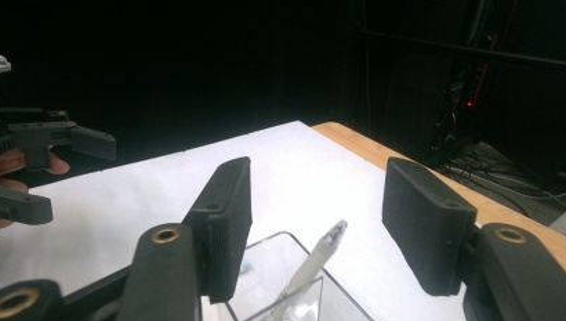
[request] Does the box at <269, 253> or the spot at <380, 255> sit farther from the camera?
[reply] It would be the spot at <380, 255>.
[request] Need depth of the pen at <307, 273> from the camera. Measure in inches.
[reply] 7.2 in, roughly.
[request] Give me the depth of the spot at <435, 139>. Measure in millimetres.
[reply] I'd estimate 1774 mm.
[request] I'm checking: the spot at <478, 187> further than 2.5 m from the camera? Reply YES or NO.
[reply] NO.
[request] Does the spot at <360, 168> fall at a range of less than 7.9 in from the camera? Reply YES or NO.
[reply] NO.
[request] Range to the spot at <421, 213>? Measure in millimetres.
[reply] 77 mm from the camera.
